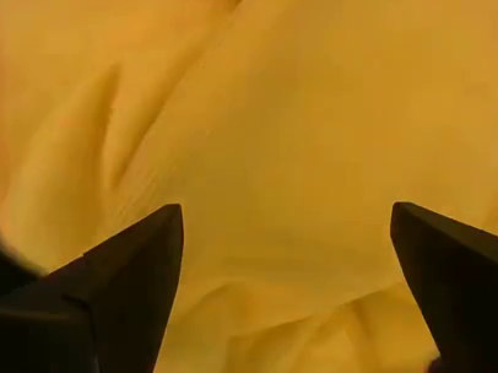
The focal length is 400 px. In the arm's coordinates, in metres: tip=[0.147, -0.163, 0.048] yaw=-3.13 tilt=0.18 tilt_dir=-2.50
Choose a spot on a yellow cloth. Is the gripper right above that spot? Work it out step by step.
Yellow cloth: pixel (279, 79)
Where the gripper would land: (264, 188)
Offset right in the picture: about 0.005 m
Offset up in the picture: about 0.038 m
Picture right, in the arm's axes = (cos(yaw), sin(yaw)) = (cos(-3.13), sin(-3.13)) = (-1.000, -0.012)
Picture up, in the arm's axes = (-sin(yaw), cos(yaw)) = (0.012, -1.000)
Move = offset right * picture right + offset up * picture up = 0.005 * (-1.000, -0.012) + 0.038 * (0.012, -1.000) = (-0.005, -0.038) m
Target = tip + move = (0.147, -0.163) + (-0.005, -0.038) = (0.142, -0.201) m
Distance to move = sqrt((-0.005)^2 + (-0.038)^2) = 0.038 m
Lined up (within 0.02 m)? 0.038 >= 0.02, so no
